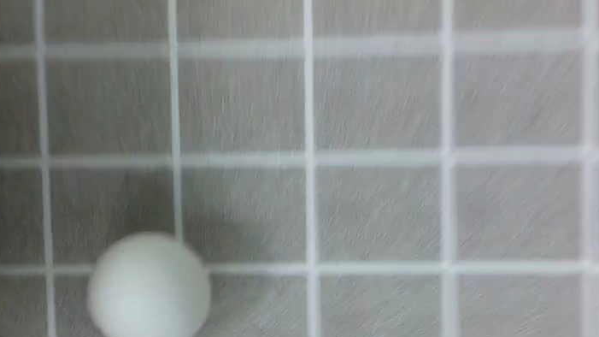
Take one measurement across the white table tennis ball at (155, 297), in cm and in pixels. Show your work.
Actual span ≈ 3.9 cm
Edges: (100, 257), (198, 329)
Span in pixels = √((198 - 100)² + (329 - 257)²) = 122 px
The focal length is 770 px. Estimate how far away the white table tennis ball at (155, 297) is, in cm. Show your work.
Distance = focal length × actual span / span in pixels = 770 × 3.9 / 122 = 24.6 cm
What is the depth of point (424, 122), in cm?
27.2
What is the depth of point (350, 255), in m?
0.276
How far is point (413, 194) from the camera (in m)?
0.273
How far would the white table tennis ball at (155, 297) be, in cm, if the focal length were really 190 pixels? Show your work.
Distance = focal length × actual span / span in pixels = 190 × 3.9 / 122 = 6.1 cm
